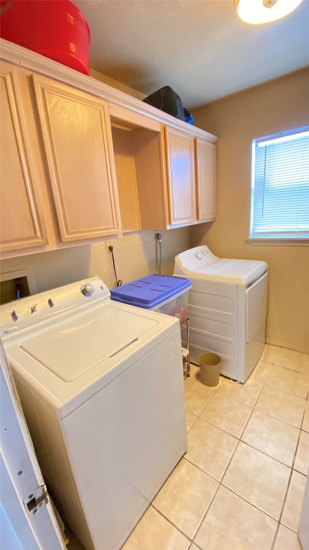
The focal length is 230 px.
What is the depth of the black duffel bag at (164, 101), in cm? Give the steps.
Endpoints: (143, 99), (185, 120)
Actual size ≈ 35.8 cm
Size in pixels = √((185 - 143)² + (120 - 99)²) = 47 px
Distance from the camera = focal length × actual size / size in pixels = 230 × 35.8 / 47 = 175.2 cm
